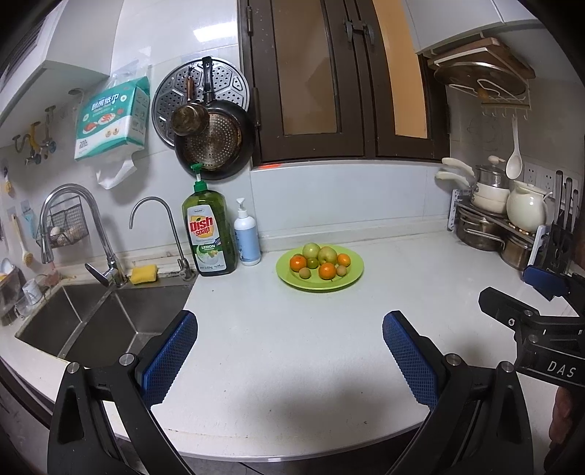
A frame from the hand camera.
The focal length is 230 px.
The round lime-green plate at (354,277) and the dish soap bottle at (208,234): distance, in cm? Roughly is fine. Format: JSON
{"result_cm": 36}

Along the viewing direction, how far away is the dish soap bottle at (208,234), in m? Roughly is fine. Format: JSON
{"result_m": 0.53}

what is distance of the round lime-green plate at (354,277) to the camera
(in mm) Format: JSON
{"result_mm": 498}

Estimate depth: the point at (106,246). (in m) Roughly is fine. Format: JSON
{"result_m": 0.54}

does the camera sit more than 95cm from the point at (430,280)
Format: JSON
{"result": false}

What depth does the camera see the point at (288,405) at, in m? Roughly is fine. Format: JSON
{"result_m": 0.25}

